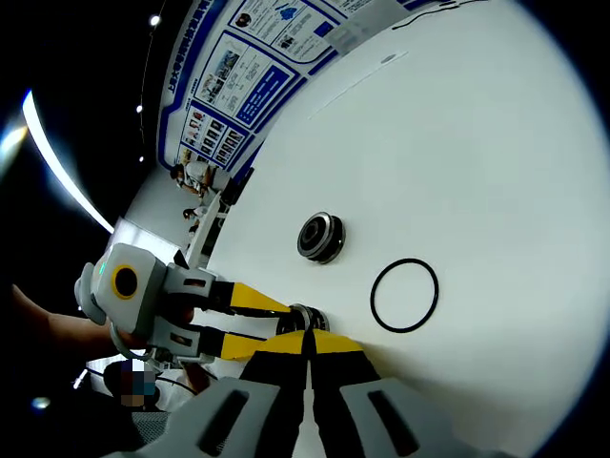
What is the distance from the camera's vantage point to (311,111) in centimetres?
47.1

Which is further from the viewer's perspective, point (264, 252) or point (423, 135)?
point (264, 252)

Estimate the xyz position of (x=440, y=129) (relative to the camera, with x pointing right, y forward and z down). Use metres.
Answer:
(0.109, 0.123, -0.089)

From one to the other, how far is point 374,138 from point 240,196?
55.3cm

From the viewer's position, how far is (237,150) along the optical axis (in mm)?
2886

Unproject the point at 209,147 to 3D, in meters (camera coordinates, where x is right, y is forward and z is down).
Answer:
(-1.699, 2.902, -1.516)

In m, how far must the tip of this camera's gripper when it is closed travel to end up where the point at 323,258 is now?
0.058

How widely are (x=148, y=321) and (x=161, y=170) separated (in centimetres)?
509.0

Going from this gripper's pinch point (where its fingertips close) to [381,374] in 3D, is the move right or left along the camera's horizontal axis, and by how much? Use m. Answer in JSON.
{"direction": "right", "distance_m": 0.036}

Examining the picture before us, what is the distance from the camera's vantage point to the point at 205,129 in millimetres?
2528

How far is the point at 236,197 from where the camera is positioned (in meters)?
0.690

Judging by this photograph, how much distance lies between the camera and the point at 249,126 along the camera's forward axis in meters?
2.422

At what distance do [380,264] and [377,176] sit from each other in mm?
81

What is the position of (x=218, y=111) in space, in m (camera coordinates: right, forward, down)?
(-1.248, 2.200, -1.733)

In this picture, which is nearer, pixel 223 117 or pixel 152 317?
pixel 152 317

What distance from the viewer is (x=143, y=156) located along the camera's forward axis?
2.827 m

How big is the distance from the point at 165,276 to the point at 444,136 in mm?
267

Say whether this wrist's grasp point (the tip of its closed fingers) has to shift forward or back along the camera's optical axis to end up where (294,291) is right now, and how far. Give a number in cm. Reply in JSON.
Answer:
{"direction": "forward", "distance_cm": 6.0}

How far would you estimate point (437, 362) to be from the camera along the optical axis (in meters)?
0.069

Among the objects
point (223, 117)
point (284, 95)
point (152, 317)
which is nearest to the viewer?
point (152, 317)

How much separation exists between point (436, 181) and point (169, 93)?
347.8cm

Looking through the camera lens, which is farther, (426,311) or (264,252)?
(264,252)

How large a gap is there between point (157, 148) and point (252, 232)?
4417mm

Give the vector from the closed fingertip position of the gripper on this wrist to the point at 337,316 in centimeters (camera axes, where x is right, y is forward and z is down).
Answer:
(1.6, 0.8, -0.6)

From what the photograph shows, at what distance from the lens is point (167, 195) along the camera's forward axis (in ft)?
12.039

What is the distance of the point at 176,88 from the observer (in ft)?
5.900

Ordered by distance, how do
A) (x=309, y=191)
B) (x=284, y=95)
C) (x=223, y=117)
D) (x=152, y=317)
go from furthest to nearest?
1. (x=223, y=117)
2. (x=284, y=95)
3. (x=309, y=191)
4. (x=152, y=317)
